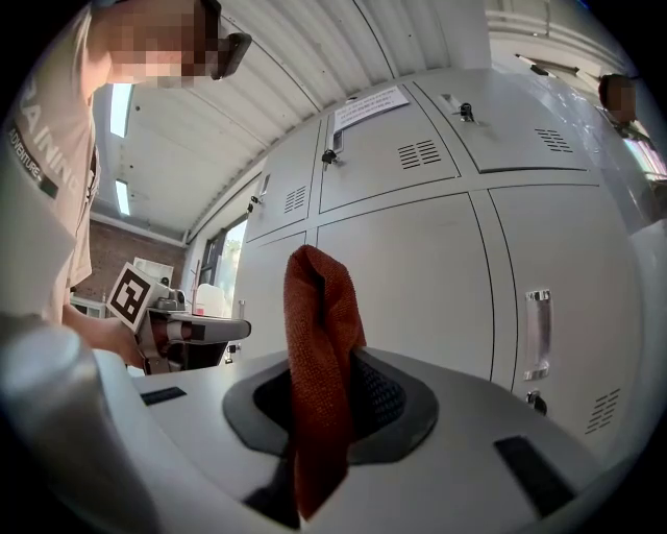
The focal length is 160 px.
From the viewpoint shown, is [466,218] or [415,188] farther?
[415,188]

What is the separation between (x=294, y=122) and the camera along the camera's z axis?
1271 mm

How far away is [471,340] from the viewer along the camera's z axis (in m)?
0.140

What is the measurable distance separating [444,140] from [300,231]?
338 mm

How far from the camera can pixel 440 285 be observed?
0.175m

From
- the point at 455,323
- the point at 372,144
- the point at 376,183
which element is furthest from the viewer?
the point at 372,144

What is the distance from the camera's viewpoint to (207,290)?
1195mm

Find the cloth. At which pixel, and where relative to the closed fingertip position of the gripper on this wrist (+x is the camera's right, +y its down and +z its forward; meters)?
(317, 333), offset (-0.003, -0.013, -0.018)

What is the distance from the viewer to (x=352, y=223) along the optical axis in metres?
0.266

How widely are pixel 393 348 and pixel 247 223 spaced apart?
0.551 meters

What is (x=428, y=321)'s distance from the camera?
0.173 m

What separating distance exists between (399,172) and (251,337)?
18.90 inches

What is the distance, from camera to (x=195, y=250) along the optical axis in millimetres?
2832

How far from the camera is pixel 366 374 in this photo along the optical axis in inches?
3.07

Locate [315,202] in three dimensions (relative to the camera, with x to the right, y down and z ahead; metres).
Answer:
(-0.042, -0.139, 0.331)

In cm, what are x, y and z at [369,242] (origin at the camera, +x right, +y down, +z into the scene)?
(5.5, -3.7, 24.1)

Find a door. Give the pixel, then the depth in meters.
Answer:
(417, 272), 0.194 meters

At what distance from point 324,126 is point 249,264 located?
0.494 metres

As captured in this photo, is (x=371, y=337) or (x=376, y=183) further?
(x=376, y=183)
